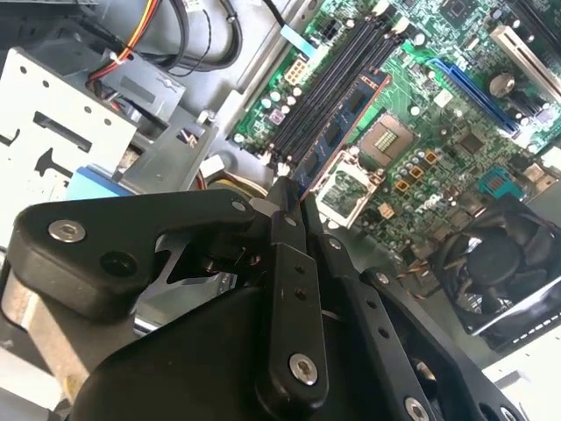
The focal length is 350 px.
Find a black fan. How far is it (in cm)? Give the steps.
Pixel: (500, 263)
Endpoints: (472, 221), (540, 321)
Apparent size = sqrt((540 - 472)^2 + (321 - 221)^2) = 121 px
Physical size ≈ 9.5 cm
Distance from the camera = focal length * physical size / apparent size = 350 * 9.5 / 121 = 27.5 cm
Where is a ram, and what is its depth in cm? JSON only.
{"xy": [346, 119], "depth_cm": 14.2}
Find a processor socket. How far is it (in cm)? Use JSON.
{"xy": [343, 189], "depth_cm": 34.8}
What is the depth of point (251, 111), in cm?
31.1
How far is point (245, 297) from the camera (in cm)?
8.3
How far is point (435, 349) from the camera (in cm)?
9.1
